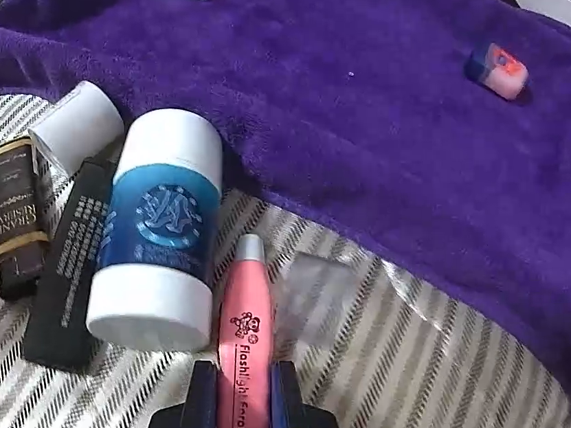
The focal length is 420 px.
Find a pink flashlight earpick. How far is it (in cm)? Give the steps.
Position in the image: (244, 350)
Edge pixels: (218, 374), (269, 376)
Span in the image = √((269 - 218)² + (376 - 374)²) = 51 px
Actual span ≈ 1.4 cm
Depth = focal length × actual span / span in the image = 420 × 1.4 / 51 = 11.5 cm
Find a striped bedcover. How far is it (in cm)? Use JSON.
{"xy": [476, 419], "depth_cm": 12.1}
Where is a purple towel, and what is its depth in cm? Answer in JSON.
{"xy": [339, 75], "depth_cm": 19.2}
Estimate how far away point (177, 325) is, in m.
0.11
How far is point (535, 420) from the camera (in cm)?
11.8
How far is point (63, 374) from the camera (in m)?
0.13
